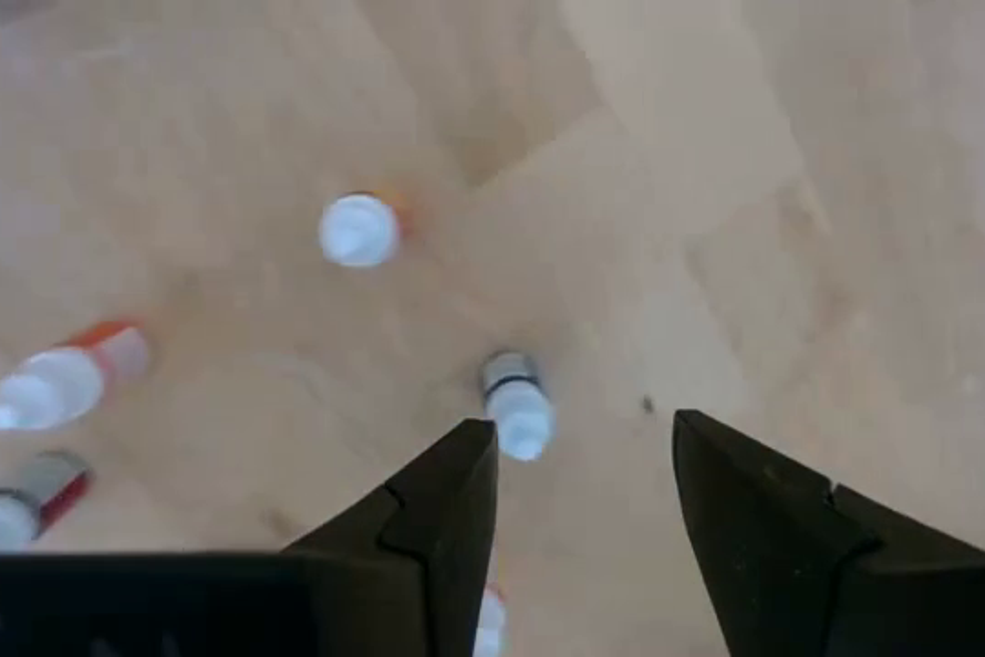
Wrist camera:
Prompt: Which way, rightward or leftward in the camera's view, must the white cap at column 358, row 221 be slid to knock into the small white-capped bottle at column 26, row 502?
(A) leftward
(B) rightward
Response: A

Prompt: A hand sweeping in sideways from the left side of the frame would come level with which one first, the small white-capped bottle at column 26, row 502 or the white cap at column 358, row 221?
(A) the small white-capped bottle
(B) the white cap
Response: A

